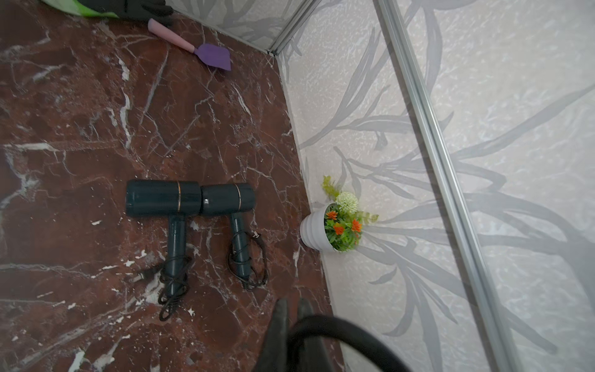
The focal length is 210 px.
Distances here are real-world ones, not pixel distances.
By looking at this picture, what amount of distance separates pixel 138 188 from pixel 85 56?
282 millimetres

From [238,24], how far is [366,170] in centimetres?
63.6

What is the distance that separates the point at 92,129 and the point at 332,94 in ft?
1.949

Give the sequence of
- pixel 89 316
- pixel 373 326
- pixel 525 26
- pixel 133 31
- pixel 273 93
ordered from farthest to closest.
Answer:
pixel 273 93
pixel 373 326
pixel 133 31
pixel 525 26
pixel 89 316

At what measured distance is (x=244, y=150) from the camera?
1.928 feet

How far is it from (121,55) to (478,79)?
73.8 cm

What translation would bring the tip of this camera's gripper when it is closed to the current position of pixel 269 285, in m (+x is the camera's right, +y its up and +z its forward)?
(-0.055, -0.182, 0.433)

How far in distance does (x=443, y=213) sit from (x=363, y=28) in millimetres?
494

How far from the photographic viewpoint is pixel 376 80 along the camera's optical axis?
0.557 m

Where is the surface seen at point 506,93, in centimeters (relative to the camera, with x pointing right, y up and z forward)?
(39.7, 16.0, 38.2)

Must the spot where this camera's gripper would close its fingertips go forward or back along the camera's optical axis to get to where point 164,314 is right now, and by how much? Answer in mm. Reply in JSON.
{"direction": "forward", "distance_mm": 285}

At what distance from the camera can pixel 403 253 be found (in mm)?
524

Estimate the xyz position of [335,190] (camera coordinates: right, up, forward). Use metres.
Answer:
(0.137, -0.009, 0.633)

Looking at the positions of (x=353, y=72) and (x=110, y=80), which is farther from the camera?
(x=353, y=72)

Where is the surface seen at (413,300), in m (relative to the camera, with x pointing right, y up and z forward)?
(0.301, -0.258, 0.511)

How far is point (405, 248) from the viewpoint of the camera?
0.521 meters

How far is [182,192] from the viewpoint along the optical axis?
1.290 feet

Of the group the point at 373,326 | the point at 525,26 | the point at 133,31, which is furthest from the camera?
the point at 373,326

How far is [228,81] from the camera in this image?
0.615 m

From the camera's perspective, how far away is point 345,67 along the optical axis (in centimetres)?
62.0

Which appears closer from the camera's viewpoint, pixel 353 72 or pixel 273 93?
pixel 353 72

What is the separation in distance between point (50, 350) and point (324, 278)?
57.5 cm

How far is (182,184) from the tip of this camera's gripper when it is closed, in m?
0.377

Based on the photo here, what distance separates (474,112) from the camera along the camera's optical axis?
416 mm

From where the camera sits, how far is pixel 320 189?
0.703 m

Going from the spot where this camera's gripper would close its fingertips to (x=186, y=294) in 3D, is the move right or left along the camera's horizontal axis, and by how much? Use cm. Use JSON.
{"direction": "left", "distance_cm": 19.7}
